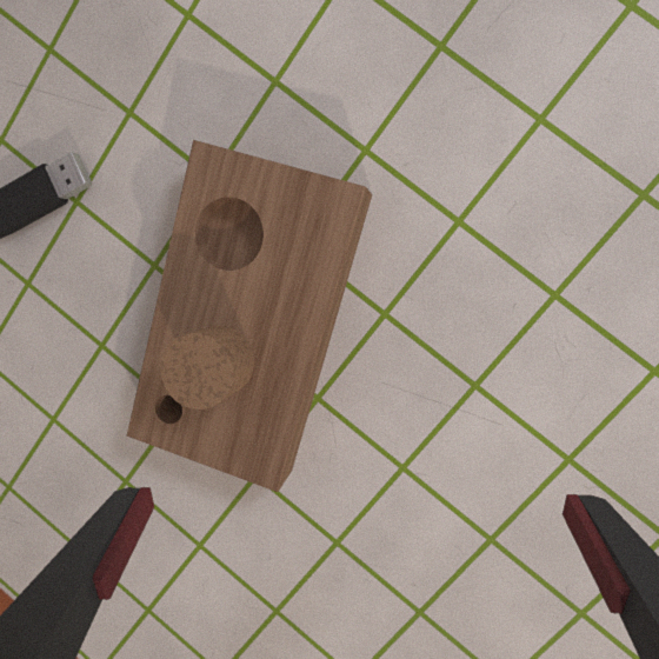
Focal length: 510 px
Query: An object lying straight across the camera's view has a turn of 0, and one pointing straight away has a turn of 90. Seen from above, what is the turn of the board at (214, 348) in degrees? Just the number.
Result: 74
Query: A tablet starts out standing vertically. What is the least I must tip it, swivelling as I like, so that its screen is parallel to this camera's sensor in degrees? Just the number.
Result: 77
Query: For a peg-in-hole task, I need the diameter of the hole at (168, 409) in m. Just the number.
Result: 0.010
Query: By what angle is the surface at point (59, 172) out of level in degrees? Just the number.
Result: 0
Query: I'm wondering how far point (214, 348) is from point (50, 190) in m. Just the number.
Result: 0.092
